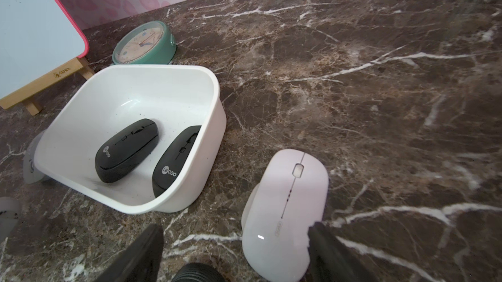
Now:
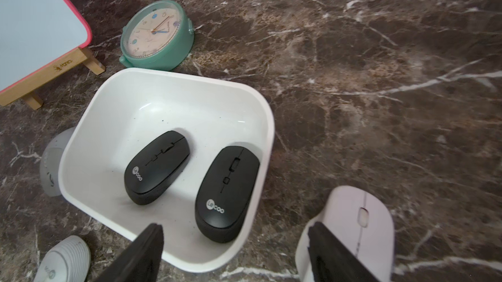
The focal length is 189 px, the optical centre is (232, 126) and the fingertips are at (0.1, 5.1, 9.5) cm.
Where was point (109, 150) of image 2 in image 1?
[89, 142]
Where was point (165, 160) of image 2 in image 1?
[134, 140]
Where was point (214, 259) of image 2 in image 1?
[152, 200]
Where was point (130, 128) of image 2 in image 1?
[111, 122]
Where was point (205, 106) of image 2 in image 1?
[175, 96]
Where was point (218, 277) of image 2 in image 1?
[169, 246]
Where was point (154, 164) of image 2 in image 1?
[123, 143]
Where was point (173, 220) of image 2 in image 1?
[135, 195]
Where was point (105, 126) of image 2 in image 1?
[86, 117]
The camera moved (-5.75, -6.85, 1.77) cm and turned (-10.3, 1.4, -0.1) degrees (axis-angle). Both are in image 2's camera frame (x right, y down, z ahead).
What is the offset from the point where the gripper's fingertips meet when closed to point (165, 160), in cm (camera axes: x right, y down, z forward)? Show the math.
Match in image 1: (134, 140)
Lens distortion: small
Corrected for the turn = (134, 140) rotated by (10.3, -1.4, 0.1) degrees = (128, 106)
Disparity in y = 106 − 160 = -54 px
Pixels from centre = 106 − 126 = -20 px
Depth = (focal length × move down − pixels from centre × move ahead) / disparity = (189 × (-6.85) − (-20) × 1.77) / (-54) = (-1294.65 − (-35.4)) / (-54) = -1259.25 / (-54) = 23.3 cm
Right of the camera ≈ -8.3 cm
Down from the camera ≈ 3.8 cm
From the fingertips = (right, down, depth) − fingertips = (-8.3, 3.8, 23.3) − (0.1, 5.1, 9.5) = (-8.4, -1.3, 13.8) cm
Is that point where the fingertips would close? no
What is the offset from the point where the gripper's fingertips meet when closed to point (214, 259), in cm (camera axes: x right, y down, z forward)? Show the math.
Match in image 1: (152, 200)
Lens distortion: small
Corrected for the turn = (152, 200) rotated by (10.3, -1.4, 0.1) degrees = (151, 163)
Disparity in y = 163 − 259 = -96 px
Pixels from centre = 163 − 126 = 37 px
Depth = (focal length × move down − pixels from centre × move ahead) / disparity = (189 × (-6.85) − 37 × 1.77) / (-96) = (-1294.65 − 65.49) / (-96) = -1360.14 / (-96) = 14.2 cm
Right of the camera ≈ -1.3 cm
Down from the camera ≈ 9.3 cm
From the fingertips = (right, down, depth) − fingertips = (-1.3, 9.3, 14.2) − (0.1, 5.1, 9.5) = (-1.4, 4.2, 4.7) cm
Is that point where the fingertips would close? no
